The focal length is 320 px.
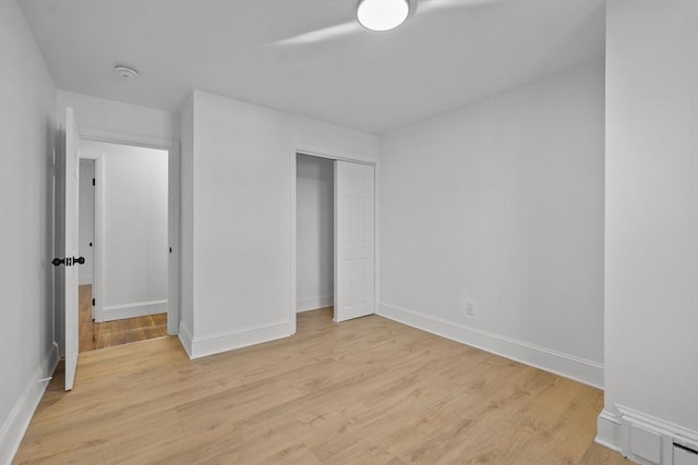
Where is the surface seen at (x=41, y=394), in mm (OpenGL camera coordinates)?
(-2165, -1146, -2248)

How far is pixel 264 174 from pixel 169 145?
1129 millimetres

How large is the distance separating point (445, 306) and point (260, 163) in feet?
8.20

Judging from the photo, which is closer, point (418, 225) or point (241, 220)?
point (241, 220)

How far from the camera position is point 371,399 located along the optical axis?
7.27 ft

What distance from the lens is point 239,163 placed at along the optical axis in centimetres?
316

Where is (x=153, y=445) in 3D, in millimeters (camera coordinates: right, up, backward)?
(-1071, -1170, -1744)

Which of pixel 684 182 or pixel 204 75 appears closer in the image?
pixel 684 182

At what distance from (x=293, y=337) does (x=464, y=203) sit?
2309 mm

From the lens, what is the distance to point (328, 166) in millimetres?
4863

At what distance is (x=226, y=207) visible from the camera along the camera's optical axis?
309 cm

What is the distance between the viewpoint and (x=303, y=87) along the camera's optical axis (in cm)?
289

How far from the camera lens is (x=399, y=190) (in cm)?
406

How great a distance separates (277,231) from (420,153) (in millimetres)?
1899

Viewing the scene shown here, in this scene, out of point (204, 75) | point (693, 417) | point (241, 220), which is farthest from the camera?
point (241, 220)

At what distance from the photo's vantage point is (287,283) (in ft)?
11.5

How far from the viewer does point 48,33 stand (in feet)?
6.83

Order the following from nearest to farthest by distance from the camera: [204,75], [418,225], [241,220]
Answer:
1. [204,75]
2. [241,220]
3. [418,225]

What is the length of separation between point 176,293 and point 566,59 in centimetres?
422

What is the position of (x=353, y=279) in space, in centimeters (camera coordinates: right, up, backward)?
(6, -62, -420)

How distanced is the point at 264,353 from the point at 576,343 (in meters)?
2.64

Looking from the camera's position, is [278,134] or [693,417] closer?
[693,417]

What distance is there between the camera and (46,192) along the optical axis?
2.57m
